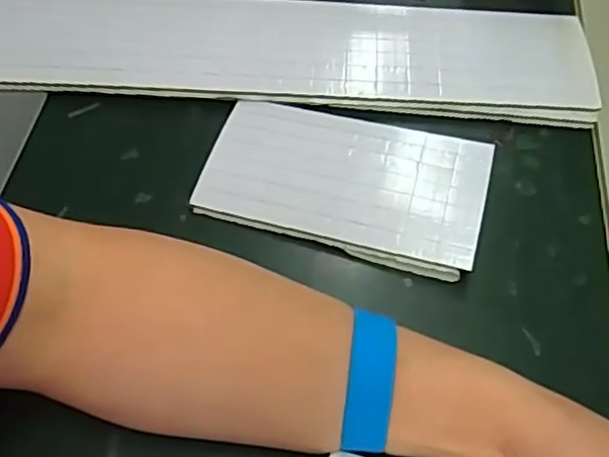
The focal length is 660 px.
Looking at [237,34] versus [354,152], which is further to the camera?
[237,34]

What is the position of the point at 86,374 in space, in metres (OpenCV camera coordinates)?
(-0.091, 0.061, 0.280)

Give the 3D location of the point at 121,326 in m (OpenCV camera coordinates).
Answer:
(-0.076, 0.041, 0.279)

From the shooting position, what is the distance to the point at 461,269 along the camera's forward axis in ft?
1.158

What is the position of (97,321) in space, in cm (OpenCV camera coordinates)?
(-8.6, 3.8, 27.7)

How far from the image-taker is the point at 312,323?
0.947ft

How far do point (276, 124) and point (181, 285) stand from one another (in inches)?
6.06

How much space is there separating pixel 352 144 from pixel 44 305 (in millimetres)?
204

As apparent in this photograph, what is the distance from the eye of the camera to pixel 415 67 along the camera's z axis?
429 mm

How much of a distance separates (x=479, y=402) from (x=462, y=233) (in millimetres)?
117

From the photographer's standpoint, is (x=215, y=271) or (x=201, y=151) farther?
(x=201, y=151)

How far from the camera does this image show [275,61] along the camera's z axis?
424 millimetres

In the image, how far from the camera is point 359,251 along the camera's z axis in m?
0.366

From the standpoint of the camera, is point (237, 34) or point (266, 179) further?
point (237, 34)

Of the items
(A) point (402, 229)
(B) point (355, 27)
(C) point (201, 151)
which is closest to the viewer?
(A) point (402, 229)

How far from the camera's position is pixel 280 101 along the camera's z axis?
41.6cm

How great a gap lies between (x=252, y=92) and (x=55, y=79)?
12.5 cm

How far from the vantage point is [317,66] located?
422 millimetres

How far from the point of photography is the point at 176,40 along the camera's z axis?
43.3 centimetres

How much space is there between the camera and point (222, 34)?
0.437m

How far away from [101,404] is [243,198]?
5.47 inches

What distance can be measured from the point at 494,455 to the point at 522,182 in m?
0.188

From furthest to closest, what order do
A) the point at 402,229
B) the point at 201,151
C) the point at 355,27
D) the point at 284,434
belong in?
the point at 355,27 > the point at 201,151 > the point at 402,229 > the point at 284,434
